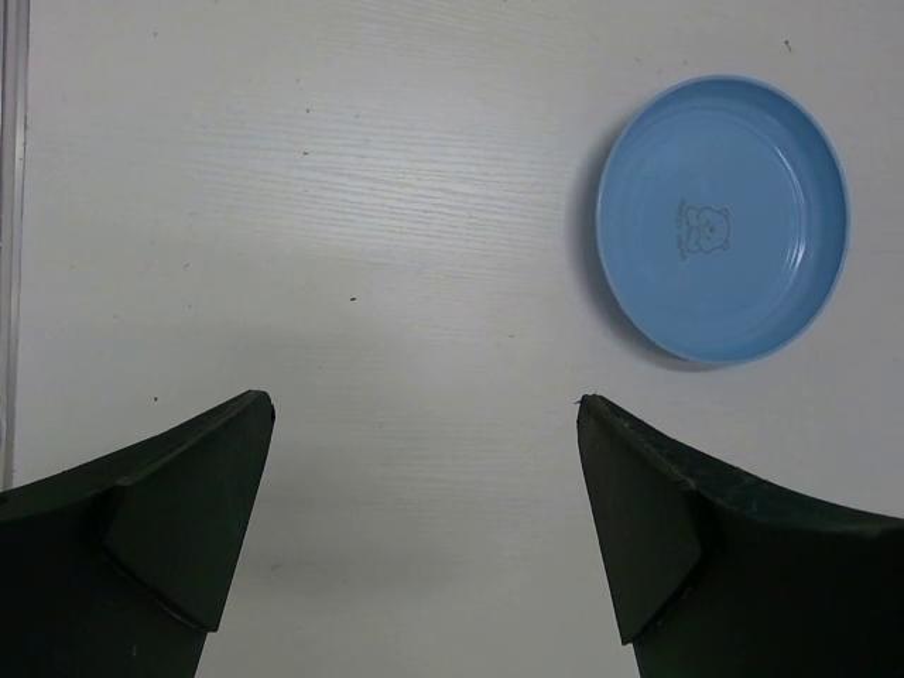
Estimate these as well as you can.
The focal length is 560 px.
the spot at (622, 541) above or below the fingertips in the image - below
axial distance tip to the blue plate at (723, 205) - 25.3 cm
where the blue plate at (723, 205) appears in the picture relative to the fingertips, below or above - above
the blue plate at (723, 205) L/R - right
